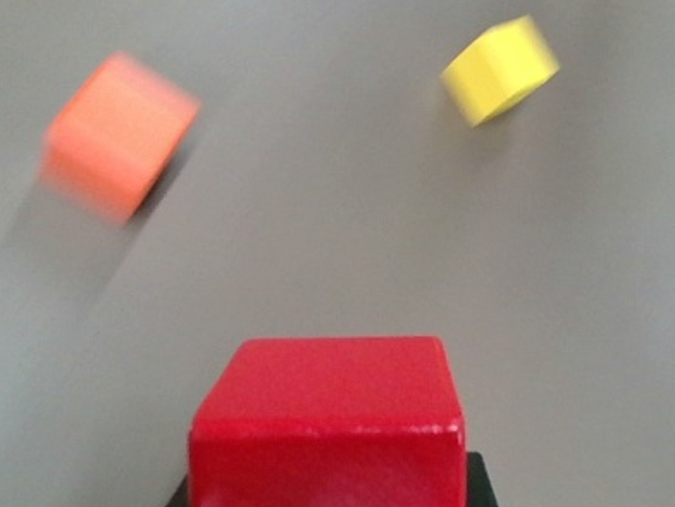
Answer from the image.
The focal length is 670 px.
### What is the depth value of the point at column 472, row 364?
43.1 centimeters

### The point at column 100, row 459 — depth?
32.0 centimeters

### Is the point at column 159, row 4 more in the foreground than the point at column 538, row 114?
yes

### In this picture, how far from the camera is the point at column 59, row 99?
36.7 centimeters

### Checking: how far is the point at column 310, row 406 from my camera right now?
12.3 centimeters

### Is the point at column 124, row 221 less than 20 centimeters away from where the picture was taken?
no

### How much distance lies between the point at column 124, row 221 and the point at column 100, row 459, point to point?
12.0 centimeters

